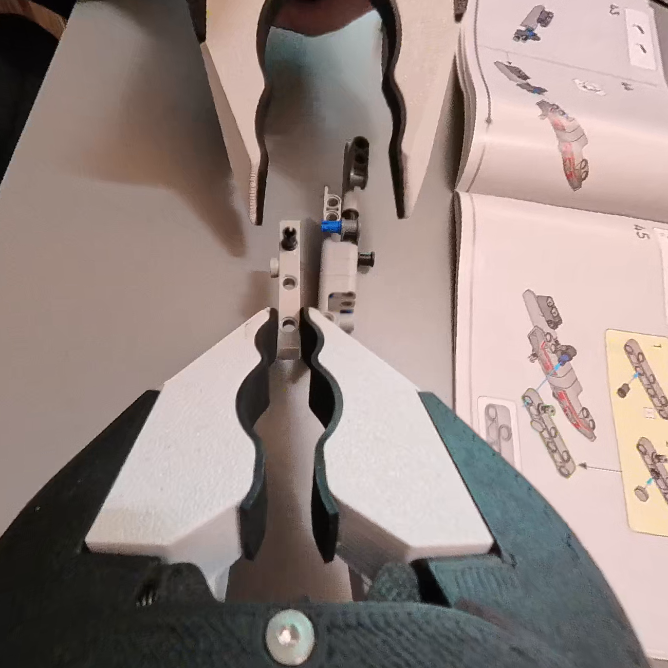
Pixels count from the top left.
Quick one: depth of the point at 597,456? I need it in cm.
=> 18.6 centimeters
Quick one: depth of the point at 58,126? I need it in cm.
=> 19.9 centimeters
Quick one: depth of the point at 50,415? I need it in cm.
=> 15.1 centimeters
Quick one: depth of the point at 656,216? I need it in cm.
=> 23.6 centimeters
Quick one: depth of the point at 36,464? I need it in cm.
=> 14.4 centimeters
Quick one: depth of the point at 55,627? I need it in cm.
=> 4.9 centimeters
